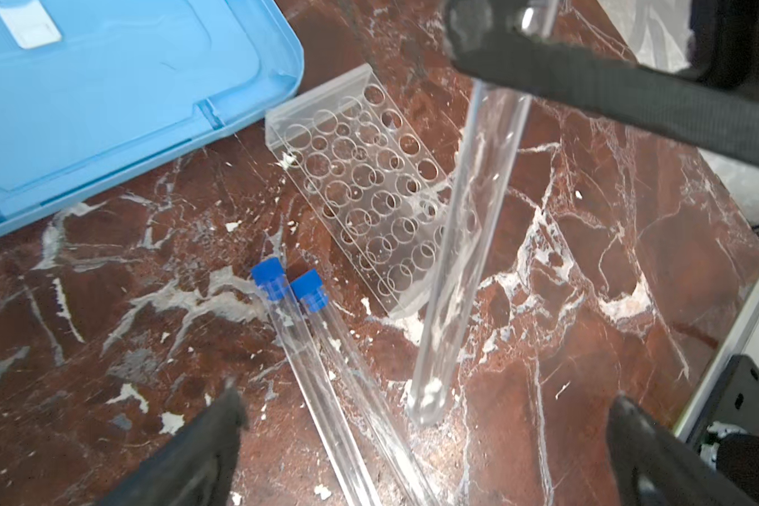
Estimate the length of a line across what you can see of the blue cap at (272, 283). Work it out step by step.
True size ≈ 2.1 cm
Endpoints: (261, 262), (281, 298)
Apparent size = √((281 − 261)² + (298 − 262)²) = 41 px
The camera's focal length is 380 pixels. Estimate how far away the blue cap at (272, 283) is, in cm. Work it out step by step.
Distance from the camera = focal length × true size / apparent size = 380 × 2.1 / 41 = 19.5 cm
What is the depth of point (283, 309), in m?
0.213
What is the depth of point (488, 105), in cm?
9.3
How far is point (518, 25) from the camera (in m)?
0.080
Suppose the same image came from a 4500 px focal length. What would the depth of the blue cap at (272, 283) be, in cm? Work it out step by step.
Distance from the camera = focal length × true size / apparent size = 4500 × 2.1 / 41 = 230.5 cm
